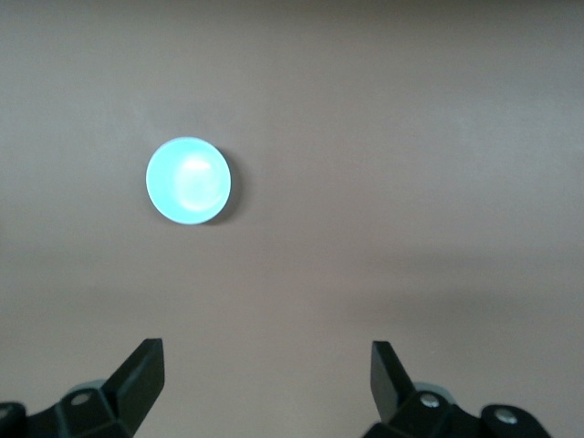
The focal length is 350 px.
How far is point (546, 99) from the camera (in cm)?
51.3
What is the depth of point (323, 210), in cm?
53.5
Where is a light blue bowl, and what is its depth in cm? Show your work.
Pixel: (187, 172)
Opposite edges: (188, 137), (188, 224)
Size in pixels = 224 − 137 = 87 px
Actual size ≈ 12.4 cm
Distance from the camera = focal length × actual size / size in pixels = 350 × 12.4 / 87 = 49.9 cm
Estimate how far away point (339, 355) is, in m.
0.556
